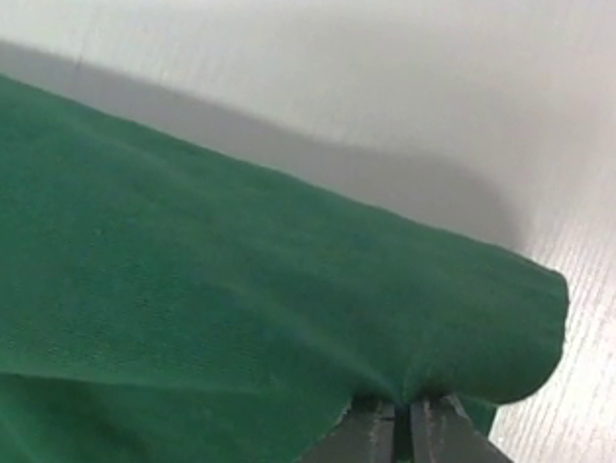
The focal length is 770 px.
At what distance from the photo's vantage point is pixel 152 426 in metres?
0.257

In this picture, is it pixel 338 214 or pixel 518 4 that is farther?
pixel 518 4

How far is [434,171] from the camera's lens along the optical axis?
0.250 m

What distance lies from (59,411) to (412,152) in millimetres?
145

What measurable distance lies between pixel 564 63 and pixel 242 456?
6.49 inches

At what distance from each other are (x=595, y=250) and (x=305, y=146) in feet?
0.334

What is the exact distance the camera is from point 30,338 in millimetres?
212

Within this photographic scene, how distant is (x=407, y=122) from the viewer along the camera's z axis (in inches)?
9.85

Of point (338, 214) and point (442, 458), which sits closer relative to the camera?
point (442, 458)

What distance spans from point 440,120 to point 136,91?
100 millimetres

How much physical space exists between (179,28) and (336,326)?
13.3cm

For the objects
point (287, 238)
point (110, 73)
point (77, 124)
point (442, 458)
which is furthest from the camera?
point (110, 73)

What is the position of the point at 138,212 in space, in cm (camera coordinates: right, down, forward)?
(-4.4, -0.4, 20.9)

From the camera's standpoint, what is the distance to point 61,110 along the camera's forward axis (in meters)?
0.239

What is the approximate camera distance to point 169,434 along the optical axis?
256 millimetres

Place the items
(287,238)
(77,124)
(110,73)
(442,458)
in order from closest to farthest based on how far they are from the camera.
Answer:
(442,458) < (287,238) < (77,124) < (110,73)

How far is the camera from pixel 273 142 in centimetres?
25.8

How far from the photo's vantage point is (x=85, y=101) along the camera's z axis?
0.876 ft

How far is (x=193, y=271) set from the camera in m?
0.196

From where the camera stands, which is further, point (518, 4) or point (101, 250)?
point (518, 4)

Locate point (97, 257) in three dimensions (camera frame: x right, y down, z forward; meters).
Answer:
(-0.054, 0.007, 0.208)

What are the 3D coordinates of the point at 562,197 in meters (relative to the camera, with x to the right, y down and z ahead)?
(0.083, -0.011, 0.244)

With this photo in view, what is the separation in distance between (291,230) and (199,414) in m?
0.086
